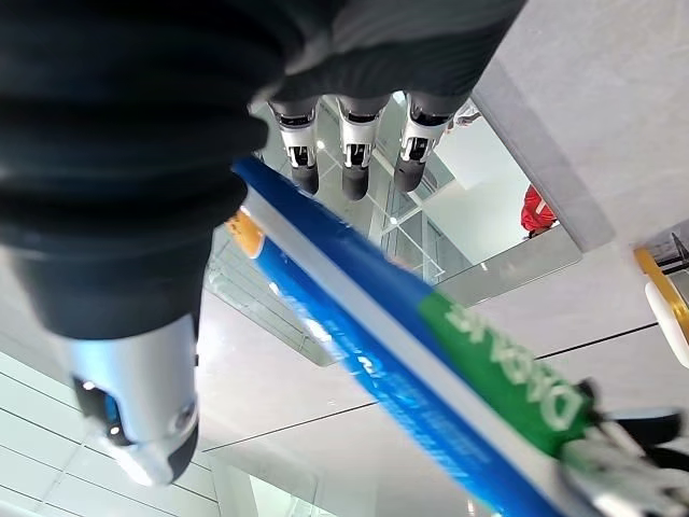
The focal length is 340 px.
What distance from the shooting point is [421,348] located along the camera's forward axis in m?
0.117

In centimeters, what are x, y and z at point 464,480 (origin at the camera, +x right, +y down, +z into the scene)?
(3.4, 5.2, 8.6)

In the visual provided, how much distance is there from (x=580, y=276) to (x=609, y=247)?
0.066 m

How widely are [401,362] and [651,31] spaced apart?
1.518 ft

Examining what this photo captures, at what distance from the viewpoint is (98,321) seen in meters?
0.059

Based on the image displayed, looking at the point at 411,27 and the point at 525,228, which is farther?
the point at 525,228

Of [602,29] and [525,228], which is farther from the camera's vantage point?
[525,228]

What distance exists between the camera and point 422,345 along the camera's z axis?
11.7cm

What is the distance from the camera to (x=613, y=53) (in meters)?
0.355

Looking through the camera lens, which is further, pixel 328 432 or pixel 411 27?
pixel 328 432

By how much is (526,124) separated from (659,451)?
441 millimetres

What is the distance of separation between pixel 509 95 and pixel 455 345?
417 mm

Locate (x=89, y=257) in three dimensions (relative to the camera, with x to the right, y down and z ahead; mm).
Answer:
(-37, -3, 52)

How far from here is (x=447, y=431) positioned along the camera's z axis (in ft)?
0.279

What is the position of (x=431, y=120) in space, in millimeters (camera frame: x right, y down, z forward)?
(40, -61, 134)

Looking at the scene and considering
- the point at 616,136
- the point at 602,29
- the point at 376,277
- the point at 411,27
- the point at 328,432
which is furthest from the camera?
the point at 328,432

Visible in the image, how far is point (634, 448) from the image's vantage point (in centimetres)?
8.5

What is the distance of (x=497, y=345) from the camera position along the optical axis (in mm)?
116

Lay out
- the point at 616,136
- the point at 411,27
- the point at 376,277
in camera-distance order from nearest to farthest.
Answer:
the point at 411,27 < the point at 376,277 < the point at 616,136

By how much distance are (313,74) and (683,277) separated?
59.6cm

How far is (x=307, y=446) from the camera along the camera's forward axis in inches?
43.14

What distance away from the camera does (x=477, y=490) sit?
0.083 meters
